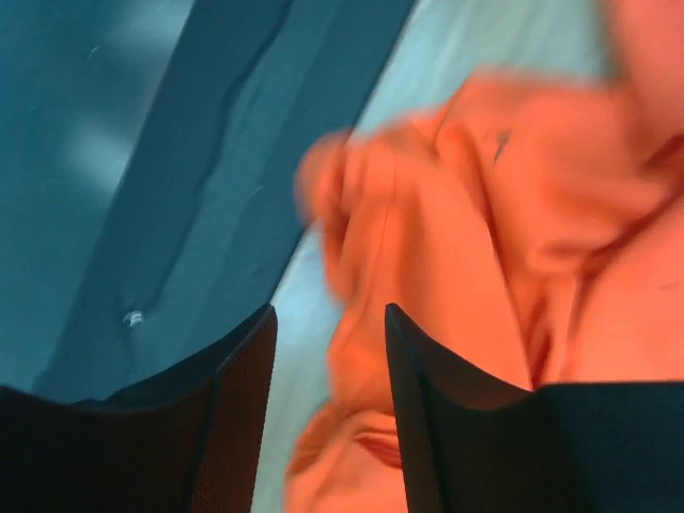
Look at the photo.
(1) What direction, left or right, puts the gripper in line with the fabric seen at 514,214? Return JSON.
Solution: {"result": "right"}
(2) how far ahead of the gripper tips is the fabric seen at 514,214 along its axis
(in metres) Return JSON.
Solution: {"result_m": 0.066}
